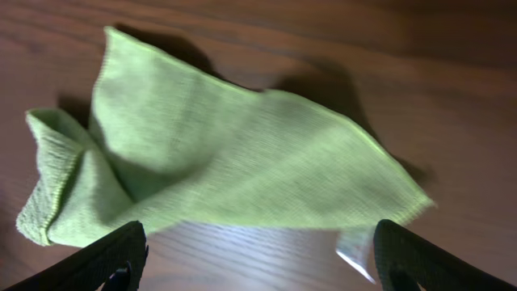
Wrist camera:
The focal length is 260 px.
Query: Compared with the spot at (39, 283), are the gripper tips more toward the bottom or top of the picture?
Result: Top.
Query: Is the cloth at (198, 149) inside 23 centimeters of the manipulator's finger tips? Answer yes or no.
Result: Yes.
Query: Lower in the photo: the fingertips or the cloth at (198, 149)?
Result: The fingertips.
